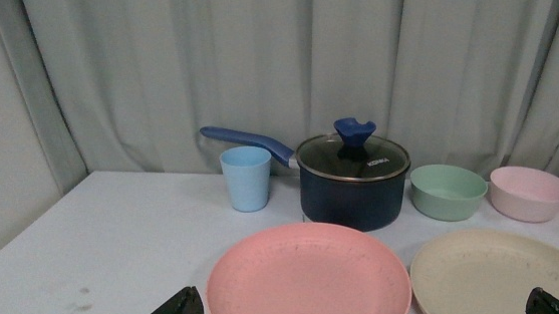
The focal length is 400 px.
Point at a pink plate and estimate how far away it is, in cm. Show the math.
Location: (308, 291)
Endpoints: (206, 296), (410, 296)
Span in pixels = 410 - 206 = 204 px
Actual span ≈ 21.9 cm
Distance from the camera = focal length * actual span / span in pixels = 400 * 21.9 / 204 = 42.9 cm
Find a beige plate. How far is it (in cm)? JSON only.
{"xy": [514, 297], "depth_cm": 46.2}
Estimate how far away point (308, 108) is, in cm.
64.1
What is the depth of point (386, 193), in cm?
55.6
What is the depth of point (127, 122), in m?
0.662
